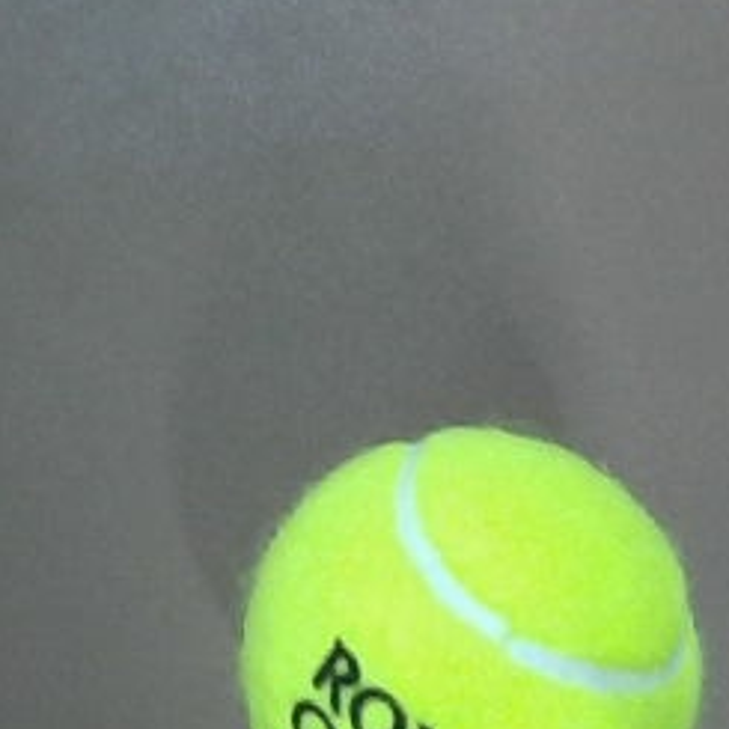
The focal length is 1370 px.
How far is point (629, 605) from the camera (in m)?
0.19
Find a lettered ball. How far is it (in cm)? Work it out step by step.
Location: (471, 656)
Endpoints: (250, 709), (690, 617)
Apparent span = √((690 − 250)² + (709 − 617)²) = 450 px
Actual span ≈ 6.5 cm
Distance from the camera = focal length × actual span / apparent span = 1370 × 6.5 / 450 = 19.8 cm
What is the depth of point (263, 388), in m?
0.25
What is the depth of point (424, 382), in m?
0.25
